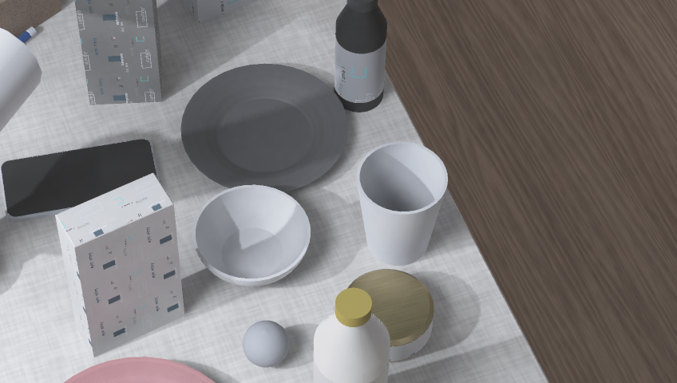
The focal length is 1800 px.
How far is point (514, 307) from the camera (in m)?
2.74
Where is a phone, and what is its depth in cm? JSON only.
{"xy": [71, 177], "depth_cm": 176.8}
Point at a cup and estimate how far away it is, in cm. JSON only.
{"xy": [400, 190], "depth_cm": 172.6}
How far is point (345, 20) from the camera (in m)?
1.75
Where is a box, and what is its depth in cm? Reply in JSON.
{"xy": [122, 263], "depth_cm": 156.7}
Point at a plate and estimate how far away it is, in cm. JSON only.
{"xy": [264, 128], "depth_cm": 181.4}
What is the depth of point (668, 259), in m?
2.80
